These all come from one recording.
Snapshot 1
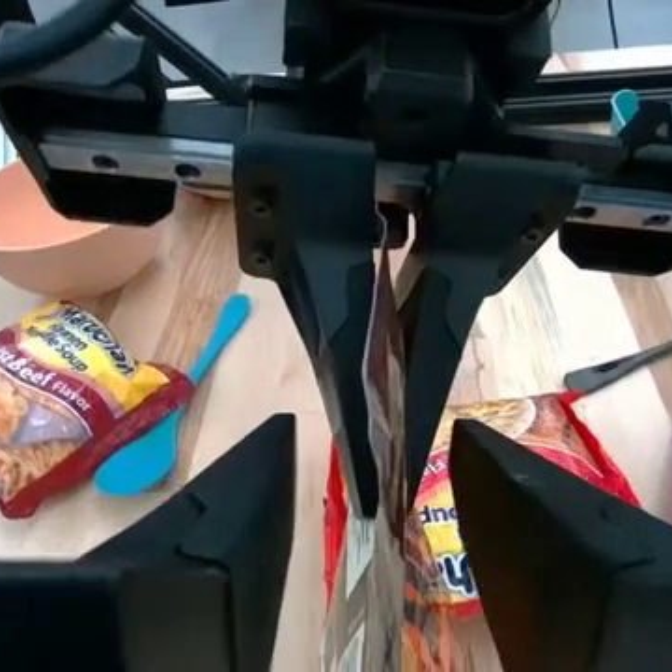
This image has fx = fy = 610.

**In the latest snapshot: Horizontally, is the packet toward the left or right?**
left

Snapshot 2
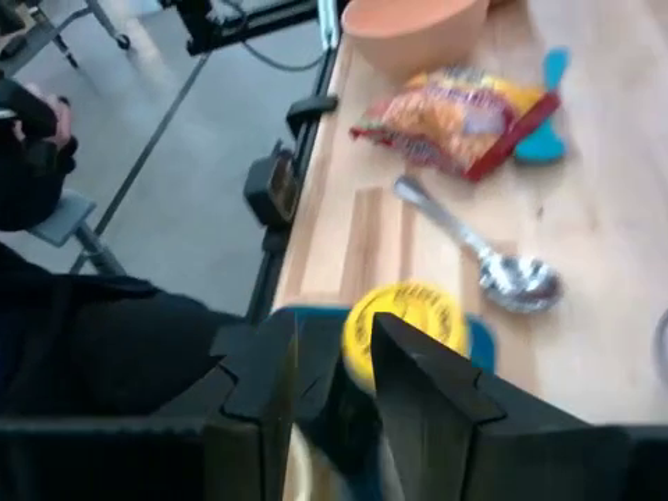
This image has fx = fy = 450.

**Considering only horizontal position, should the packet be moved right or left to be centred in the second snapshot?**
left

